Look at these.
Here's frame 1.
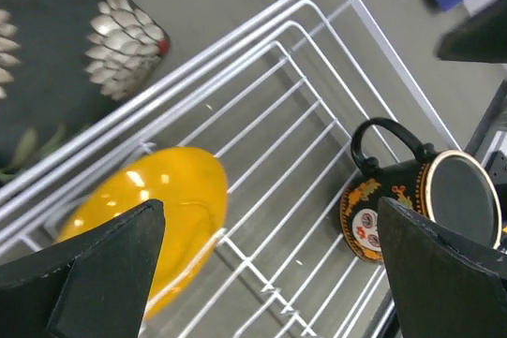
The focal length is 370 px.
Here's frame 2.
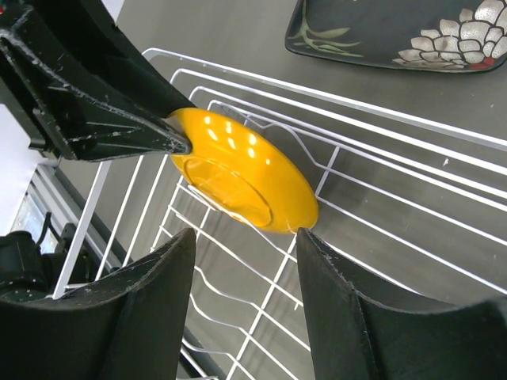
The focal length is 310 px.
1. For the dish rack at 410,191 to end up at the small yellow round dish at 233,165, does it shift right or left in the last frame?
left
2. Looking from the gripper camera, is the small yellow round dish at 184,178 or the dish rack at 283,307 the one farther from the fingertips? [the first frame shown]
the dish rack
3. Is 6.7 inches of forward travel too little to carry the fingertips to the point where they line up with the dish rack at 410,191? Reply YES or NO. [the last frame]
NO
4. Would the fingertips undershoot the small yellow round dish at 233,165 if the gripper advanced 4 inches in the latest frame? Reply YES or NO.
NO
